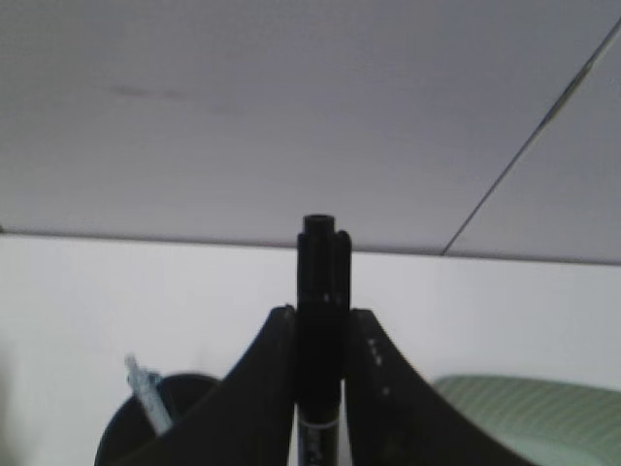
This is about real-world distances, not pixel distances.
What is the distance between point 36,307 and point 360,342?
37.1cm

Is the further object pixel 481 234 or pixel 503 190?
pixel 481 234

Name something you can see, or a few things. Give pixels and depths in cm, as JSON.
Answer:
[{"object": "black pen", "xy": [320, 282], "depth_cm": 12.2}]

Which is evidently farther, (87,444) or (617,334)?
(617,334)

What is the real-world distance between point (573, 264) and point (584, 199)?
4.08 inches

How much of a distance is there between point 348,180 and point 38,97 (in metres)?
0.220

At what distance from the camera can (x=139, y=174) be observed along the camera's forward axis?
0.363 meters

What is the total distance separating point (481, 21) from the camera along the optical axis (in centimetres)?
26.2

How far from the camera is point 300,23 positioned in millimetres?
262

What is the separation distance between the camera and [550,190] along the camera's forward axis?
1.314 ft

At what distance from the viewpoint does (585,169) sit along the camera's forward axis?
0.375 m

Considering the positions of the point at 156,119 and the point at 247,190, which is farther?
the point at 247,190

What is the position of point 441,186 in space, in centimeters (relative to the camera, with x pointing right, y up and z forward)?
(10.7, 2.3, 39.2)

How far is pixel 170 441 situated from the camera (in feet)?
0.217

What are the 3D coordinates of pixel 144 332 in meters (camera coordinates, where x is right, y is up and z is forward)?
(-0.134, -0.095, 0.386)

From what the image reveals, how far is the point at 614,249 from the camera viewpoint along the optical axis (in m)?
0.475

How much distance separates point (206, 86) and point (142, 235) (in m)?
0.190

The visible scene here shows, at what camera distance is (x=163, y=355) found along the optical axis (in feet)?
1.238
